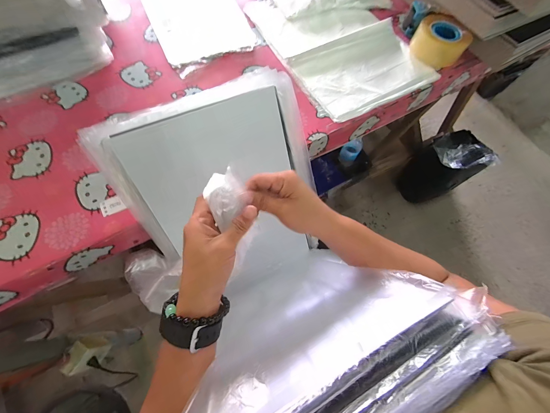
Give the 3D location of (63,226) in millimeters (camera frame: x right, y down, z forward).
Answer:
(-365, 34, 421)

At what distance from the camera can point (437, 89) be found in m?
0.630

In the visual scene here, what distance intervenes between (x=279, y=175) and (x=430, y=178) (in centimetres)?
129.0

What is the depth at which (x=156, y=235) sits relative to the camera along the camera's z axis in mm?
416

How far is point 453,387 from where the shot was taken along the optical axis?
188 millimetres

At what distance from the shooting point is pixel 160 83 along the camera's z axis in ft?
1.803

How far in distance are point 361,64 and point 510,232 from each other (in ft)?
4.591

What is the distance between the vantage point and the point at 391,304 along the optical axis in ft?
0.782

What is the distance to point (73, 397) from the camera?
3.173 feet

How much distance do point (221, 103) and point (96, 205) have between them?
29.1cm

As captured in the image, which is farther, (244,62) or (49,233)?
(244,62)

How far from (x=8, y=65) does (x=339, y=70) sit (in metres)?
0.693

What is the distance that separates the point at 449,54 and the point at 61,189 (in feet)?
2.930

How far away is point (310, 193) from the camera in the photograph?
280mm

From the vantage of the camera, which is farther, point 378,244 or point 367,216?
point 367,216

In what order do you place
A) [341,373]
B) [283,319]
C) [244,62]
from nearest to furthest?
[341,373] < [283,319] < [244,62]

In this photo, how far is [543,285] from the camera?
1.251m

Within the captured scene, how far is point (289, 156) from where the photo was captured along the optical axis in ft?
1.513

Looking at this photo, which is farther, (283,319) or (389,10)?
(389,10)

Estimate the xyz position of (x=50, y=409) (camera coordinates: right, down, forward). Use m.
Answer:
(-0.843, 0.764, 0.917)

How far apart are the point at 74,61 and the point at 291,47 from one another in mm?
491

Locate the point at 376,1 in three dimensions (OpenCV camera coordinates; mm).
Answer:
(291, -588, 699)

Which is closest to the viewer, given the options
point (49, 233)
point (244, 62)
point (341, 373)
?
point (341, 373)
